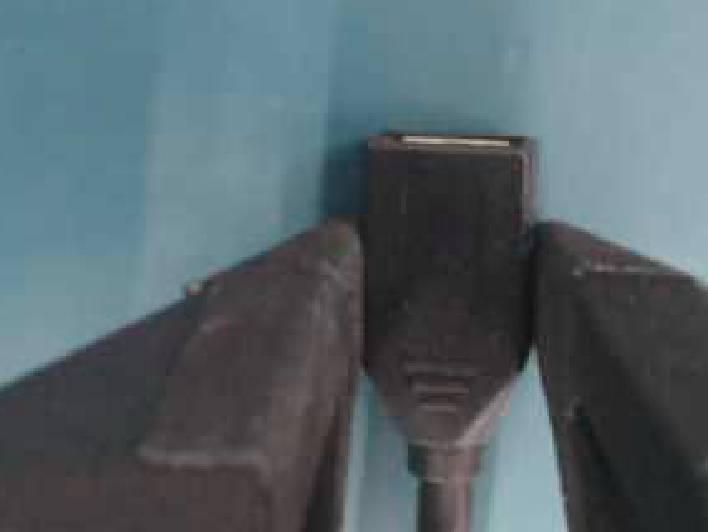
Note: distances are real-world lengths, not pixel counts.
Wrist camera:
Pixel (477, 366) and pixel (424, 172) sit about 2.0 cm from each other.
Seen from the camera, pixel (212, 137) lies at a depth of 16.4 cm.
The z-distance from the camera to pixel (147, 41) is 16.2 cm.
